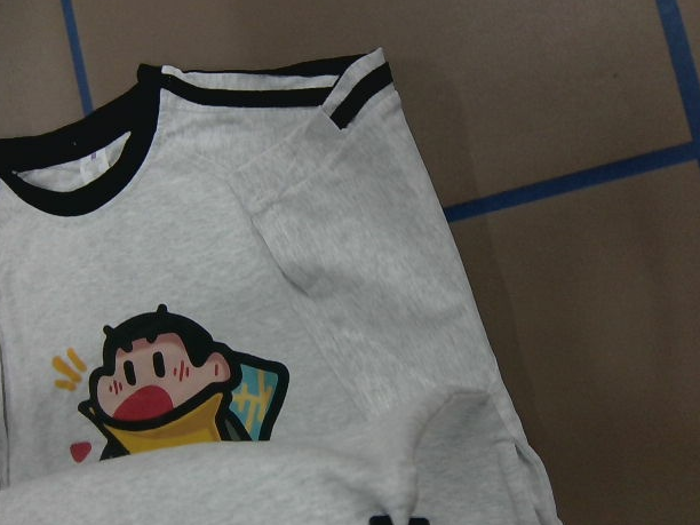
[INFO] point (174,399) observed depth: 15.5 inches
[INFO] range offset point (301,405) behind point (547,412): 2.0 inches
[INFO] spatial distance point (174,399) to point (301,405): 4.0 inches
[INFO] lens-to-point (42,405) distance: 17.0 inches
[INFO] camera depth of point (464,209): 12.7 inches
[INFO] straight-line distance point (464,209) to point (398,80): 3.6 inches
